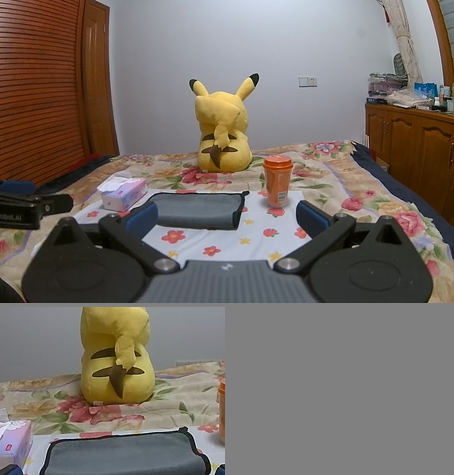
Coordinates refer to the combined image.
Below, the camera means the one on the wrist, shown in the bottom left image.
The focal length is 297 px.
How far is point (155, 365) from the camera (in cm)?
198.6
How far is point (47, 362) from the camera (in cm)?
189.1
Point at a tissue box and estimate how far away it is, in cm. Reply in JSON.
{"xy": [1, 448], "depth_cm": 51.2}
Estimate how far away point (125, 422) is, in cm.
78.9
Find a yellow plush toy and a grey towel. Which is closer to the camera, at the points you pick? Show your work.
Yellow plush toy: pixel (116, 351), depth: about 85.1 cm
Grey towel: pixel (123, 459), depth: about 56.0 cm
Depths: 56.0 < 85.1
Closer to the camera: grey towel
